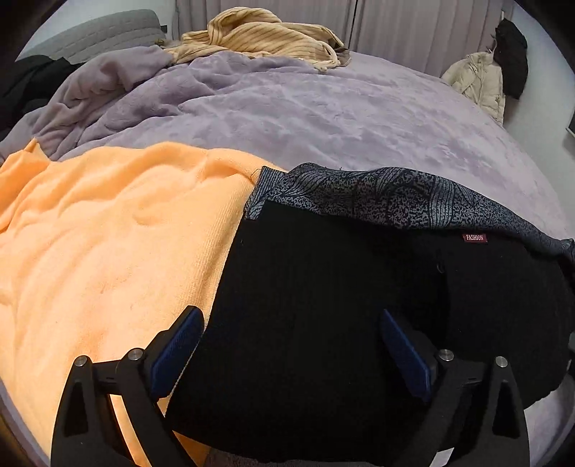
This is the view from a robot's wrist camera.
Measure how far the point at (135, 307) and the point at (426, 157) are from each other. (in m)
0.335
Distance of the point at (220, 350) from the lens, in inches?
3.6
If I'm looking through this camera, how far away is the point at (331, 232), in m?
0.139
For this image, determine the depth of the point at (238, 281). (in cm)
11.8
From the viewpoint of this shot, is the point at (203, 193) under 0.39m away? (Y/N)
Y
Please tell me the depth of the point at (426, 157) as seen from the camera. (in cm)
23.4
